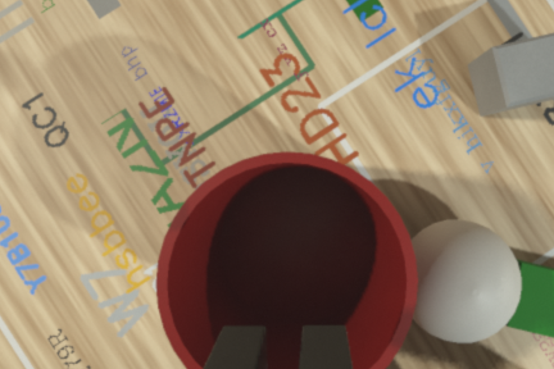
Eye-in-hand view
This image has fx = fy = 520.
Prompt: Where do I need to move, side to side and up and down, to be pointing at the block at (x=528, y=72)?
a: left 0.081 m, then down 0.040 m b: right 0.081 m, then down 0.040 m c: right 0.081 m, then up 0.040 m d: left 0.081 m, then up 0.040 m
Response: c

Prompt: Determine the left-right offset of the ball at (x=464, y=281) from the fingertips.
a: left 0.054 m b: right 0.054 m
Response: b

Prompt: Moving forward 0.05 m along where it's aimed, does the hand stay short of the block at (x=528, y=72)?
a: Yes b: No
Response: a

Prompt: If I'm looking through this camera, how far away is the ball at (x=464, y=281)?
a: 0.174 m b: 0.380 m
Response: a

Prompt: teleop check: sideways distance from claw to point (x=463, y=260)?
a: right 0.054 m b: left 0.054 m
Response: a

Prompt: What advance is still needed to bring the fingertips level with the mug at (x=289, y=268)?
a: 0.106 m b: 0.156 m
Response: a

